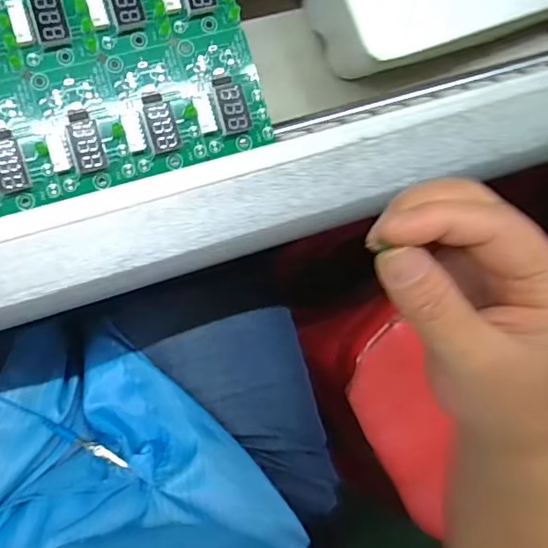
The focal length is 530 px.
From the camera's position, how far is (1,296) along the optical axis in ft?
0.718

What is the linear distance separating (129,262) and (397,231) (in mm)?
116

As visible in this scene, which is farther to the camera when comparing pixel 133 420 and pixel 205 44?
pixel 133 420

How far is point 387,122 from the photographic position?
28.0 cm

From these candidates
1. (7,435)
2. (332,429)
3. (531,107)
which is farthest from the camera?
(332,429)

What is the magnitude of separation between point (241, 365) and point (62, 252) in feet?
0.739

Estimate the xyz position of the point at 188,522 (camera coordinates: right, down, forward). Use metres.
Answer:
(-0.057, 0.158, 0.351)

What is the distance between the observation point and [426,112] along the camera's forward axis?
28.7 cm

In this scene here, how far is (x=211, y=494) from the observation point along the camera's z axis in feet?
1.203

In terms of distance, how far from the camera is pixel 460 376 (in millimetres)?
215

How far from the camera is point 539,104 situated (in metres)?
0.303

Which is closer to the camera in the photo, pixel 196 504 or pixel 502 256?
pixel 502 256

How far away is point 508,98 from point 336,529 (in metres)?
0.588

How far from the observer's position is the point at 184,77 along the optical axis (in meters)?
0.253

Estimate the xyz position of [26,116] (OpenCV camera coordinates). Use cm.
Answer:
(-11.6, -7.4, 23.0)

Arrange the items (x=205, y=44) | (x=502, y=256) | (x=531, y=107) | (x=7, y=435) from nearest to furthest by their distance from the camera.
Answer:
(x=502, y=256), (x=205, y=44), (x=531, y=107), (x=7, y=435)

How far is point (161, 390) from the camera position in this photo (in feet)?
1.322

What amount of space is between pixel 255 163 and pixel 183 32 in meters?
0.075

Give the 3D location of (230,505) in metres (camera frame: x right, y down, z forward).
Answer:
(-0.032, 0.153, 0.370)

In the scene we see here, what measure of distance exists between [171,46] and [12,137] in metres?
0.089

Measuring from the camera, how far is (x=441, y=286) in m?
0.209

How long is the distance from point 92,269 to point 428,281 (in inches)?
5.51
